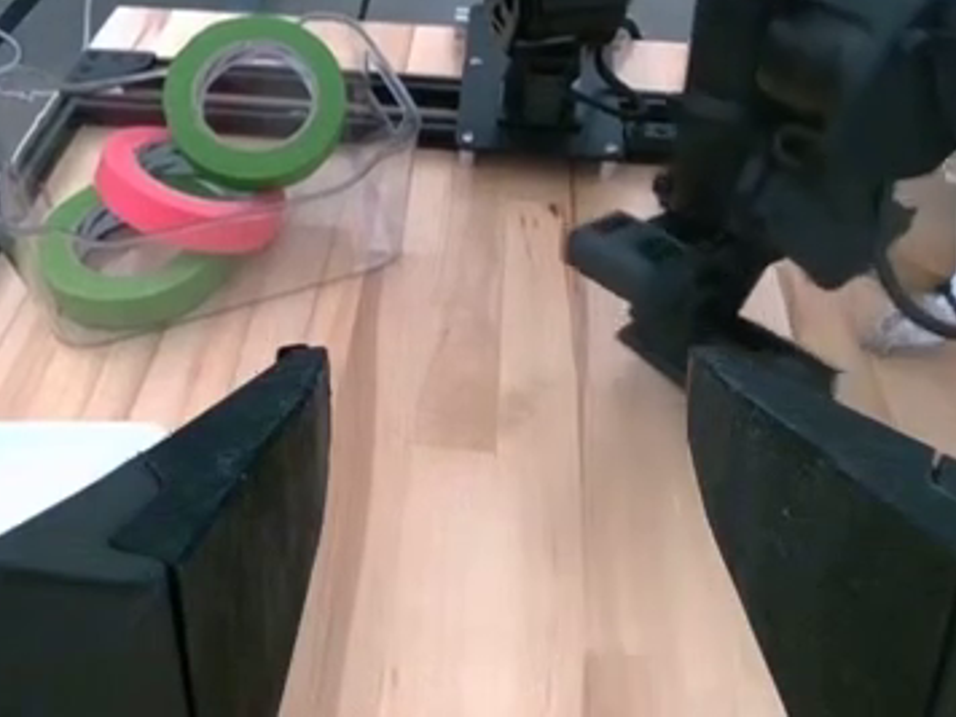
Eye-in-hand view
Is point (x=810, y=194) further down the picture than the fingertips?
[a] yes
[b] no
b
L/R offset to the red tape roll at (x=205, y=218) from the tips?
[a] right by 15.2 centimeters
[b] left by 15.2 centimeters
b
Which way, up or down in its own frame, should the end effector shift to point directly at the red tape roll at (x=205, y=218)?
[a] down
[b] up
a
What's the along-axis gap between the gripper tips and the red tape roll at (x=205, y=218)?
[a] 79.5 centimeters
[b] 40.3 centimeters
b
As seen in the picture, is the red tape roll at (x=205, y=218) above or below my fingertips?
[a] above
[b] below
a
